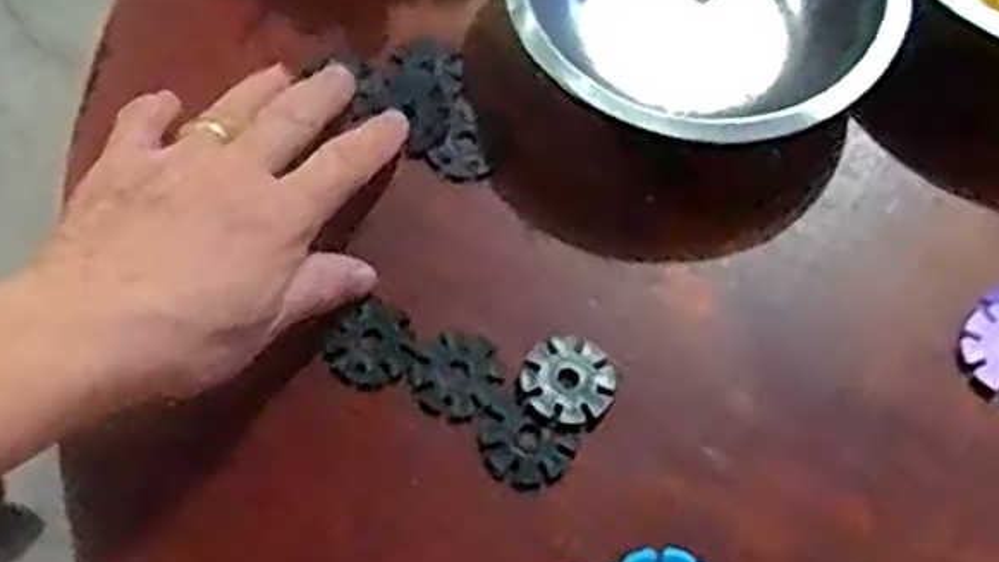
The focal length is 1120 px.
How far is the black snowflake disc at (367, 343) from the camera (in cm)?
38.9
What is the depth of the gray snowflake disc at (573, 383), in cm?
38.2
